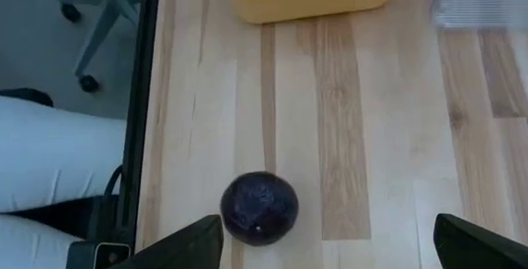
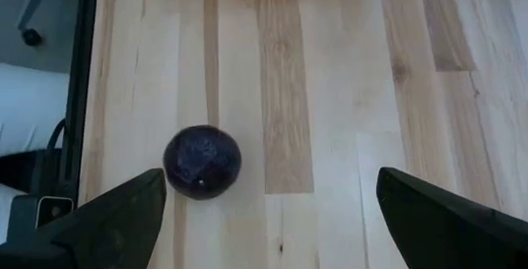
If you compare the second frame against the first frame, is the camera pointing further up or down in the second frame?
down
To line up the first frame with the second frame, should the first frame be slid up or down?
up
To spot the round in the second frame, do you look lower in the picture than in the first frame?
no
